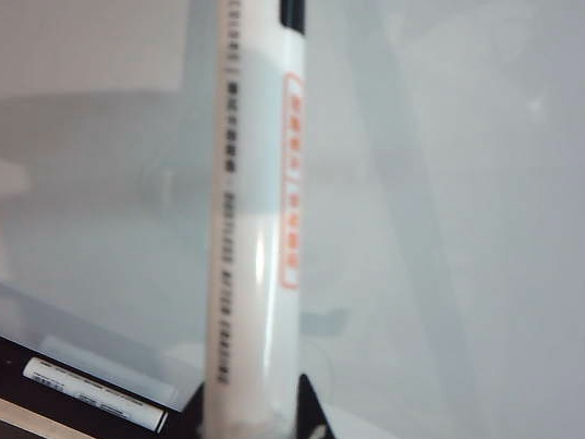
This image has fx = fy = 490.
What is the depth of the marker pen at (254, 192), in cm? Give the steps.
Real size ≈ 1.4 cm
Endpoints: (213, 191), (300, 194)
Size in pixels = √((300 - 213)² + (194 - 191)²) = 87 px
Depth = focal length · real size / size in pixels = 490 · 1.4 / 87 = 7.9 cm
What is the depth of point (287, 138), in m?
0.081
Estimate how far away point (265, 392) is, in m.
0.077
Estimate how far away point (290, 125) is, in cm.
8.1
